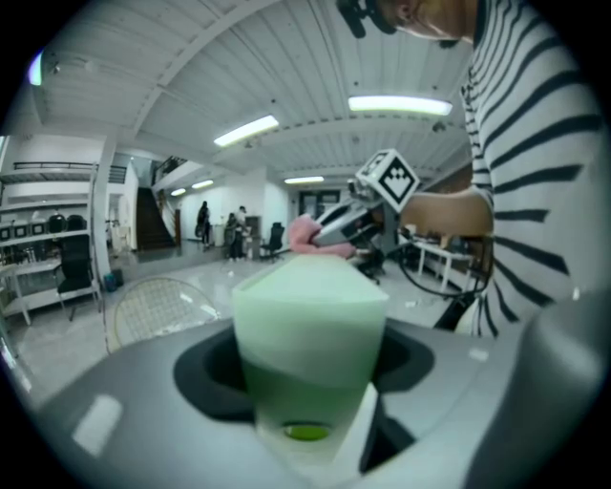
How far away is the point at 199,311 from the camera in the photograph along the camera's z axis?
1453mm

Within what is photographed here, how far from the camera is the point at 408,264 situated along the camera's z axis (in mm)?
3684

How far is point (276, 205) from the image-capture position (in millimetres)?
4602

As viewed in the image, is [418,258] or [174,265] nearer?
[174,265]

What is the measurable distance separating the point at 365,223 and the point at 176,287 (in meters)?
2.997

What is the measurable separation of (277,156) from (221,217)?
265.2 centimetres

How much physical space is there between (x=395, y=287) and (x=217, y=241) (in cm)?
504.4

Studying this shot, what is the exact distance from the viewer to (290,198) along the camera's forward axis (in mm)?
5531

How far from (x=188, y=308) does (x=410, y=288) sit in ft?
11.821

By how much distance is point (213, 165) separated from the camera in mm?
3074

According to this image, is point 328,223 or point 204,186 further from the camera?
point 204,186

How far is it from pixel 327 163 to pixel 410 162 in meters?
2.309

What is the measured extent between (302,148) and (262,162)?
4.466ft

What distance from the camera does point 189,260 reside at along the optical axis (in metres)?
2.990

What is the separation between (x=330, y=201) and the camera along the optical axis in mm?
5730

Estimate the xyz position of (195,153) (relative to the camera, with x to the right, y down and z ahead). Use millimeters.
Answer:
(-2644, -2182, 2528)

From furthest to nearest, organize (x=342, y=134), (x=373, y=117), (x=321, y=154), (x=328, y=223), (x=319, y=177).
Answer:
(x=319, y=177), (x=321, y=154), (x=342, y=134), (x=373, y=117), (x=328, y=223)

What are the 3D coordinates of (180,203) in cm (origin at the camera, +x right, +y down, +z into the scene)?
(-574.9, -189.4, 515.7)

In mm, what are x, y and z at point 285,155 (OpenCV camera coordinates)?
(-553, -2360, 3366)

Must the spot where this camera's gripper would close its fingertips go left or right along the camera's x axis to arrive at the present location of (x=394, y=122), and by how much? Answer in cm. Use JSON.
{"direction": "right", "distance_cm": 140.4}

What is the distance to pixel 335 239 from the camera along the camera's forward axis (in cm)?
22.0

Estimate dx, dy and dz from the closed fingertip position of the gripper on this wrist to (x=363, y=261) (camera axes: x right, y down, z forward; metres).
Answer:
(1.001, 0.232, 2.361)

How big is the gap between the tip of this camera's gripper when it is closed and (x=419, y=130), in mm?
3000

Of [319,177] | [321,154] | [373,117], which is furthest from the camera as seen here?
[319,177]

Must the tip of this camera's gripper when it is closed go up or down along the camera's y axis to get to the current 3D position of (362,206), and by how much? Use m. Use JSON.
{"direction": "up", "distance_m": 0.112}

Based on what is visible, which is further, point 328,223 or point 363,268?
point 363,268

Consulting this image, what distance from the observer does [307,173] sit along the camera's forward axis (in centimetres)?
423.6
